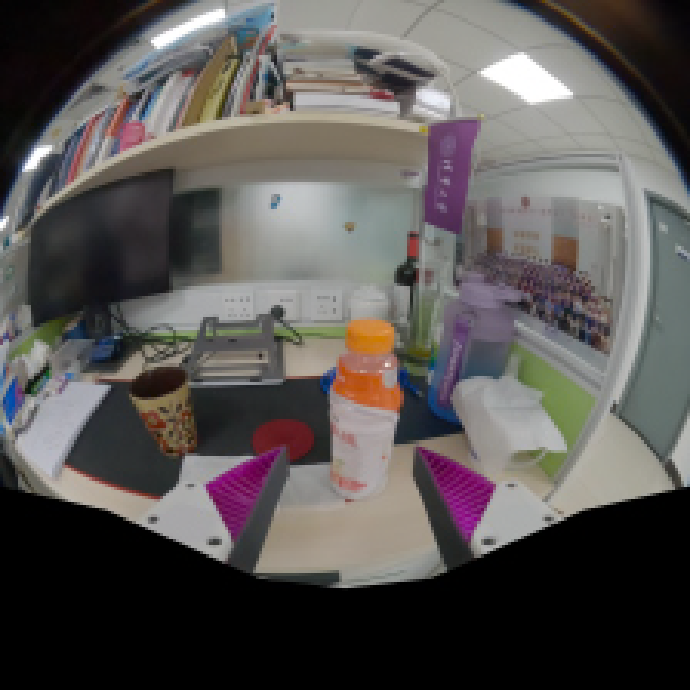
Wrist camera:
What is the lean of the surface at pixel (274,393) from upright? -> approx. 90 degrees
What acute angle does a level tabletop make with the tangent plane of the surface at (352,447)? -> approx. 89 degrees
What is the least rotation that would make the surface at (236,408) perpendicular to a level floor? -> approx. 89 degrees
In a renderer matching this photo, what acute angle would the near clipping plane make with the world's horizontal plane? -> approx. 66 degrees
